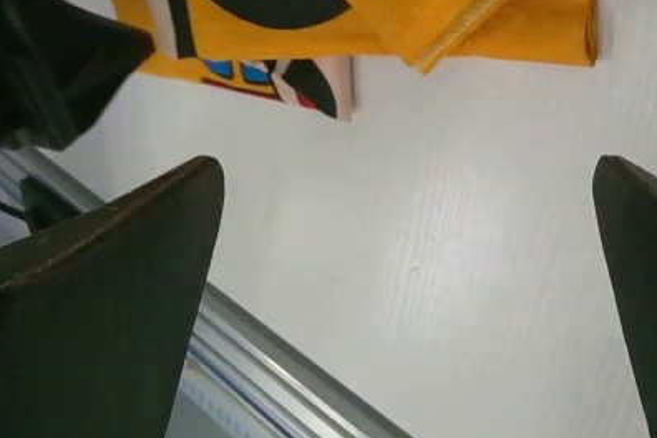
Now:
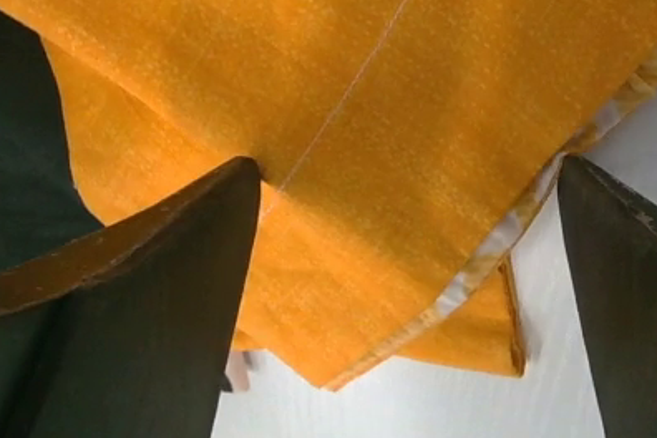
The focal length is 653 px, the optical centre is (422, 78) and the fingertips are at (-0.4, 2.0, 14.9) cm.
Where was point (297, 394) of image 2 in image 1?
[395, 120]
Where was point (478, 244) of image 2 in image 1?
out of view
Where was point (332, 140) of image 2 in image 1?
out of view
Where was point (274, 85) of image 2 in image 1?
out of view
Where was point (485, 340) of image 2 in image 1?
[563, 23]
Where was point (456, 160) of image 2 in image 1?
out of view
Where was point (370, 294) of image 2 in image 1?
out of view
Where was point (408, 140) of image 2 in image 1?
out of view
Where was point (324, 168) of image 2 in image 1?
out of view
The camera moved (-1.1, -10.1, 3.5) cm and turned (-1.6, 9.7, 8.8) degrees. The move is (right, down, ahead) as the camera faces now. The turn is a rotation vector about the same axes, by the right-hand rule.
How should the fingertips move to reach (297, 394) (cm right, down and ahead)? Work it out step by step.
In image 1: (395, 120)
Lens distortion: small
Without the rotation = (395, 120) rotated by (1.6, -9.7, -8.8) degrees = (289, 115)
Disparity in y = 115 − 394 = -279 px
Pixels from centre = 115 − 78 = 37 px
Depth = (focal length × move down − pixels from centre × move ahead) / disparity = (653 × (-10.1) − 37 × 3.5) / (-279) = (-6595.3 − 129.5) / (-279) = -6724.8 / (-279) = 24.1 cm
Right of the camera ≈ -4.7 cm
Down from the camera ≈ 11.8 cm
Offset = (right, down, depth) − fingertips = (-4.7, 11.8, 24.1) − (-0.4, 2.0, 14.9) = (-4.3, 9.8, 9.2) cm
Would the fingertips close on that exact spot? no
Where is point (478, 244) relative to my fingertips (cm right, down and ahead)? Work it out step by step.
In image 1: out of view, so can't triangulate
Depth by eye ≈ 15.5 cm
Right of the camera = (x − centre x) × depth / focal length = (478 − 422) × 15.5 / 653 = 1.3 cm
Down from the camera = (y − centre y) × depth / focal length = (244 − 78) × 15.5 / 653 = 3.9 cm
Offset = (right, down, depth) − fingertips = (1.3, 3.9, 15.5) − (-0.4, 2.0, 14.9) = (1.7, 1.9, 0.6) cm
Would the fingertips close on that exact spot? maybe
